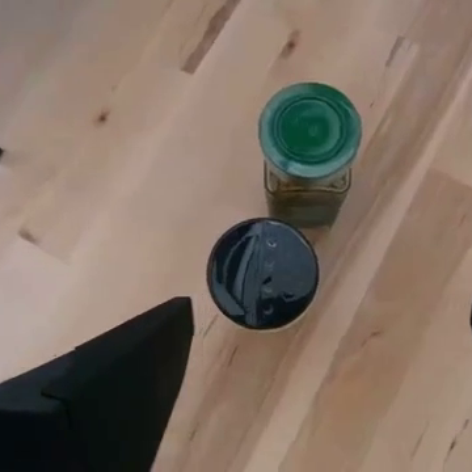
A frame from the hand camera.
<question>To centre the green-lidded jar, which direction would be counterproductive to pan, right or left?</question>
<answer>left</answer>
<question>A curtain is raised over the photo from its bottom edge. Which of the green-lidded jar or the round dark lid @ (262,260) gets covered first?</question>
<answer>the round dark lid</answer>
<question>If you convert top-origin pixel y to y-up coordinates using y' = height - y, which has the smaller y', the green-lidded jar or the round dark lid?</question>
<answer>the round dark lid</answer>
